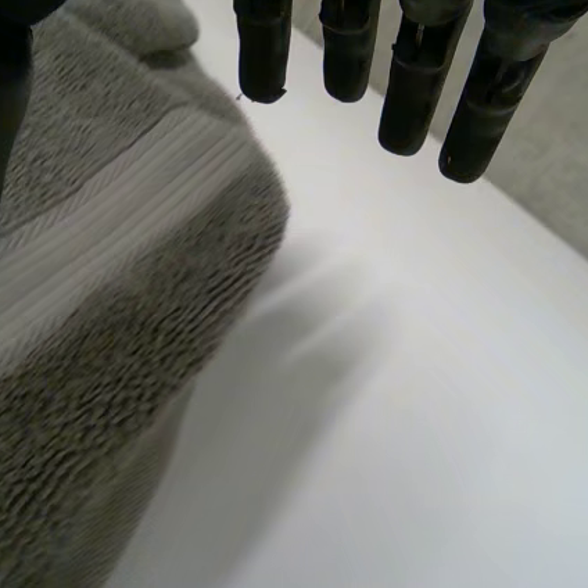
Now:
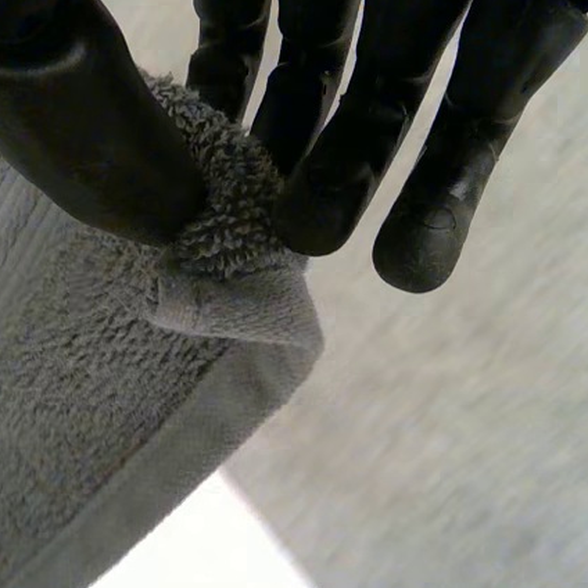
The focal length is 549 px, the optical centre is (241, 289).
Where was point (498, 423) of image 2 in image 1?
out of view
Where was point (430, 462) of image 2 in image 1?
out of view
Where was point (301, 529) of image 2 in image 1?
out of view
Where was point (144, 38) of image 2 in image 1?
out of view
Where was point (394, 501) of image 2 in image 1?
out of view
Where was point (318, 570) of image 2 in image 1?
out of view
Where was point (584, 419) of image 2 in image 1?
out of view
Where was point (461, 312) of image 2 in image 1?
out of view
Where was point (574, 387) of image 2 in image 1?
out of view
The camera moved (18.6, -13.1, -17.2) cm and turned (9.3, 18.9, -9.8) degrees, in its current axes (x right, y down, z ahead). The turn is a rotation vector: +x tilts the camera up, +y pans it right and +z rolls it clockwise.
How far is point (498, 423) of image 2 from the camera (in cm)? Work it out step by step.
In image 1: out of view, so can't triangulate
Depth: about 64.6 cm
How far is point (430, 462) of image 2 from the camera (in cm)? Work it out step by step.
In image 1: out of view, so can't triangulate
Depth: about 67.7 cm
